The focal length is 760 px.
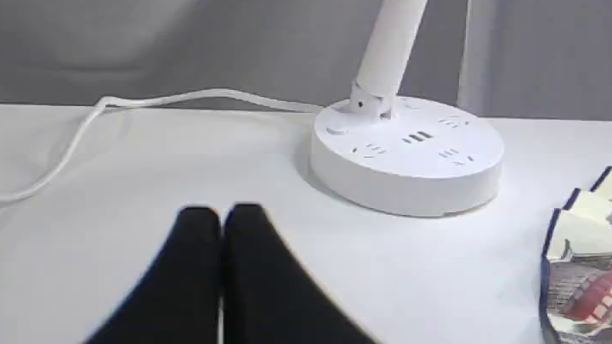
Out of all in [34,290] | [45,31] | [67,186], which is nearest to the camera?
[34,290]

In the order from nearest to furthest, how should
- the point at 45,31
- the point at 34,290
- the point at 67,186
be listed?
the point at 34,290, the point at 67,186, the point at 45,31

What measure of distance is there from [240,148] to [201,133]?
42 mm

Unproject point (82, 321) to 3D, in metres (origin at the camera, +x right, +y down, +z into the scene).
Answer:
(-0.127, 0.085, 0.439)

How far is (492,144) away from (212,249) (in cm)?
53.3

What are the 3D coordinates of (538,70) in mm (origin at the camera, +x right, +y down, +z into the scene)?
(428, -192, 1479)

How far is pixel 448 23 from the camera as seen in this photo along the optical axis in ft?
4.715

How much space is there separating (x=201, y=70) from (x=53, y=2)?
316 mm

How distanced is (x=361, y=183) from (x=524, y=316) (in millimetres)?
143

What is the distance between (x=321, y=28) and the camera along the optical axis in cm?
143.4

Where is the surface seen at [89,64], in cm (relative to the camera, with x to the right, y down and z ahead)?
(-42.4, -20.9, 146.1)

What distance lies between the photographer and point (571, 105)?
1511 millimetres

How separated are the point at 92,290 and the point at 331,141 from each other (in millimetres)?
219

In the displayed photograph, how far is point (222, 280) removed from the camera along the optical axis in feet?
0.312

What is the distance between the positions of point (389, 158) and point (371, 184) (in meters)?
0.027

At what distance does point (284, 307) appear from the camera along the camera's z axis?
3.42 inches

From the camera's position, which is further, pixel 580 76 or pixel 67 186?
pixel 580 76

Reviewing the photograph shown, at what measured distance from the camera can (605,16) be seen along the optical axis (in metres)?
1.442

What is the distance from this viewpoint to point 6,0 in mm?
1403

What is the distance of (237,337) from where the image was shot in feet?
0.307

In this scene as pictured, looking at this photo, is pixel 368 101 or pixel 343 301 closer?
pixel 343 301

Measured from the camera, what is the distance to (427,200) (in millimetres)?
562

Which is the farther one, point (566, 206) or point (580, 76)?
point (580, 76)
